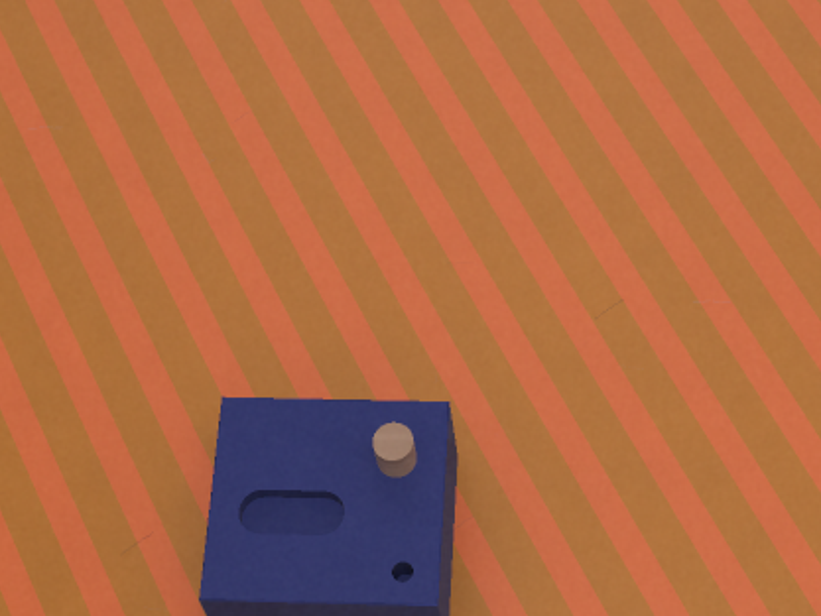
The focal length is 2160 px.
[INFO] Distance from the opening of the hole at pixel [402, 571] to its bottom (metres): 0.010 meters
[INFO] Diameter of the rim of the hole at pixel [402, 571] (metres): 0.006 meters
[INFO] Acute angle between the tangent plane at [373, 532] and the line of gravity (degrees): 90 degrees
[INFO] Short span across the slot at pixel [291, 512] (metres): 0.013 meters
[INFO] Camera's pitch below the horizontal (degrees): 64 degrees
